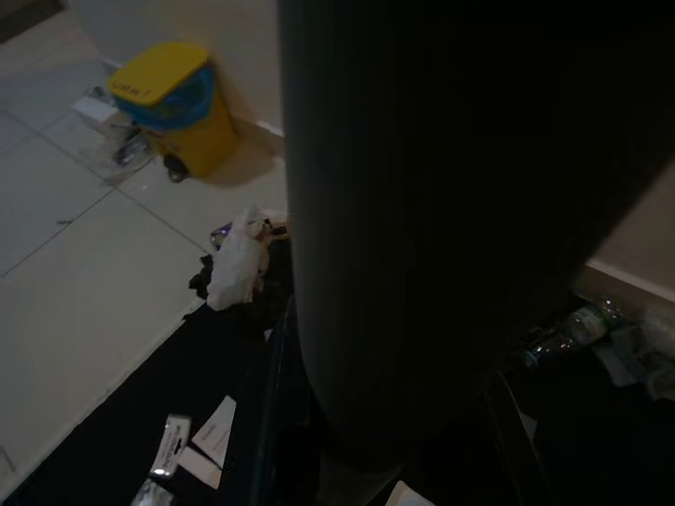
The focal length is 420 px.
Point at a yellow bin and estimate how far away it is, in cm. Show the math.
Position in the image: (167, 89)
Endpoints: (143, 53), (222, 159)
Size in pixels = √((222 − 143)² + (159 − 53)²) = 132 px
Real size ≈ 25.9 cm
Distance from the camera = focal length × real size ÷ size in pixels = 420 × 25.9 ÷ 132 = 82.4 cm
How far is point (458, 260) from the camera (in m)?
0.045
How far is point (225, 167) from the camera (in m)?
0.904
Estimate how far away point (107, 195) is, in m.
0.922
